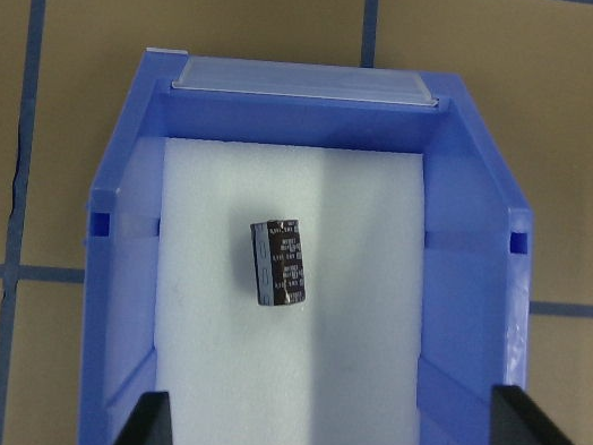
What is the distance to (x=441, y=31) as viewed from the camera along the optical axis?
379 millimetres

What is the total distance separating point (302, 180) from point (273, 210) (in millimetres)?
29

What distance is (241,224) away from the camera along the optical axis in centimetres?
35.4

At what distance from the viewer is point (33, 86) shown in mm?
355

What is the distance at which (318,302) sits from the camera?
358 mm

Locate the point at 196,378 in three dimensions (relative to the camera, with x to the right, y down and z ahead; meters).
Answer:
(-0.066, 0.103, 0.350)

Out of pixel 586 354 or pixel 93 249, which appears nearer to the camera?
pixel 93 249

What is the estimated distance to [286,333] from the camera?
35.6 cm

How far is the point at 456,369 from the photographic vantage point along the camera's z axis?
31.2 centimetres

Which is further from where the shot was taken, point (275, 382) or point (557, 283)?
point (557, 283)

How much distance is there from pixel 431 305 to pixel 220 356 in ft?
0.474

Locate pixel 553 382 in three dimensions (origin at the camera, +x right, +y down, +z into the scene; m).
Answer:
(0.186, 0.115, 0.383)

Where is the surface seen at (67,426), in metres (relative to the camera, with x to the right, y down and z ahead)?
(-0.154, 0.137, 0.354)

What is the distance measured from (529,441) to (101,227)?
0.624 feet

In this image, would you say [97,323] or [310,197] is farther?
[310,197]

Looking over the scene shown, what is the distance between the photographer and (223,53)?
36.6 cm

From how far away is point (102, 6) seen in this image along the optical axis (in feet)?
1.178

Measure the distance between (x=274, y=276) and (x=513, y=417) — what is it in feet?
0.667

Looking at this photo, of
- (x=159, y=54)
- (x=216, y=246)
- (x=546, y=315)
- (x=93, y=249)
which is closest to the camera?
(x=93, y=249)

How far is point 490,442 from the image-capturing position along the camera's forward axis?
0.149 m

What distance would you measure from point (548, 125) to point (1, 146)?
0.389 m

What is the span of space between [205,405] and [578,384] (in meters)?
0.268

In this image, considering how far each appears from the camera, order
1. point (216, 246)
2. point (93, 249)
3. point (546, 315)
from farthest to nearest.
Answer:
point (546, 315), point (216, 246), point (93, 249)
